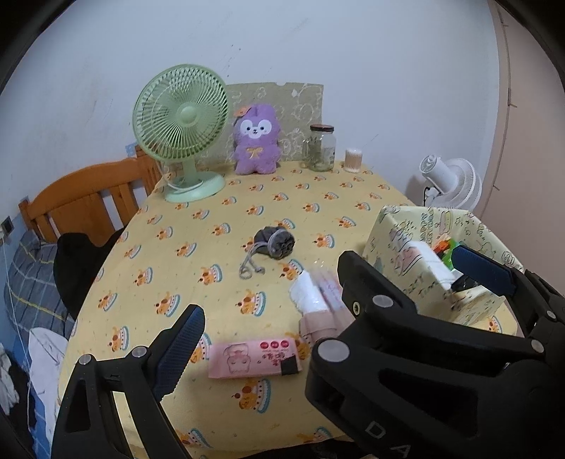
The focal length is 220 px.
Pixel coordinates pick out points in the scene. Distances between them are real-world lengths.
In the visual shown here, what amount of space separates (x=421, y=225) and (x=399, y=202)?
0.812 ft

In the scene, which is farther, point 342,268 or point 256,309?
point 256,309

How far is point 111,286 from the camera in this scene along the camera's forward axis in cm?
26.7

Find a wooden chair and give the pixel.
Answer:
[84,201]

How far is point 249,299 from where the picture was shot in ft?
0.873

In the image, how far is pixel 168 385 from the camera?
6.5cm

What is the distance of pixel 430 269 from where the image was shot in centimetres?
16.4

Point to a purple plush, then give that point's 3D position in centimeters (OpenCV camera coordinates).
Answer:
[255,141], at (-8.1, -29.5, 55.2)

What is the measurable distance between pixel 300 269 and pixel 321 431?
214 millimetres

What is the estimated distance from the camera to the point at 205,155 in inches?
25.26

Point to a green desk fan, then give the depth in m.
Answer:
(184,130), 0.349 m

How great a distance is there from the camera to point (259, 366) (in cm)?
18.8

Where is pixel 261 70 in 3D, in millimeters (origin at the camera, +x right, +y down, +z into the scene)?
(-72, -537, 499)

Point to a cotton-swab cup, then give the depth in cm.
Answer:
(353, 161), 61.5 cm

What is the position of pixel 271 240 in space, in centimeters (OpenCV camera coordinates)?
(-2.0, -0.9, 30.8)

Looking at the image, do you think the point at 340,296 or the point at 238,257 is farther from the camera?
the point at 238,257

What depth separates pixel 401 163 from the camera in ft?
2.519

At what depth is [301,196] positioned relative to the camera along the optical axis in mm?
489

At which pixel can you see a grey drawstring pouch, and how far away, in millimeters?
(275, 242), 305 millimeters

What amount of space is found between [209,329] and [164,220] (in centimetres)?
29.6

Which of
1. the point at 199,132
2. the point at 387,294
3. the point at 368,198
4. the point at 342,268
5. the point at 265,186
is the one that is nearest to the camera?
the point at 387,294

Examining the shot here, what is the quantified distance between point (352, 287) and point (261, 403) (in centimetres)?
16.1

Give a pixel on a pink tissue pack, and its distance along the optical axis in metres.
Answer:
(253,358), 0.195 metres
